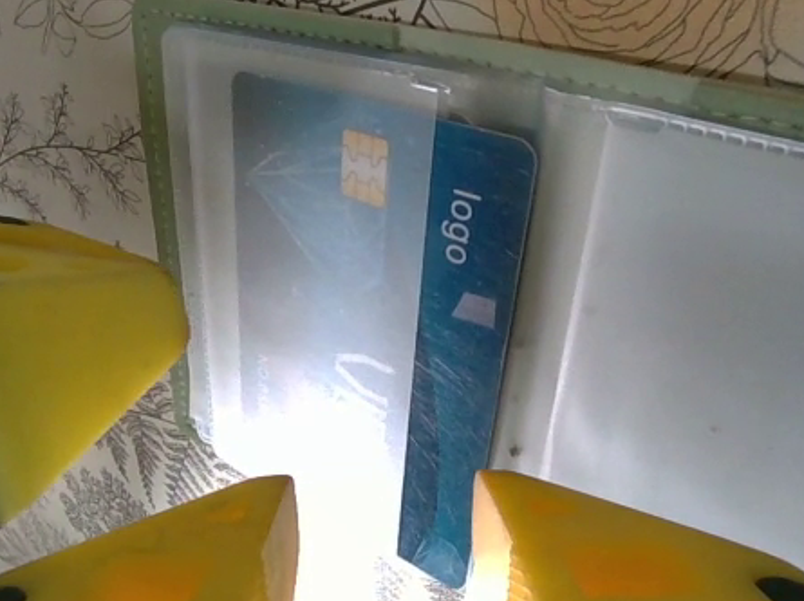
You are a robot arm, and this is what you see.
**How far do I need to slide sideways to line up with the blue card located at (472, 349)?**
right 14 mm

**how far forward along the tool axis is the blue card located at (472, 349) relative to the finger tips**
27 mm

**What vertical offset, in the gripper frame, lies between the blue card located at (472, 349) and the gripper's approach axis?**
up 7 mm

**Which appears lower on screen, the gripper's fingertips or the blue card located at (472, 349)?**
the gripper's fingertips

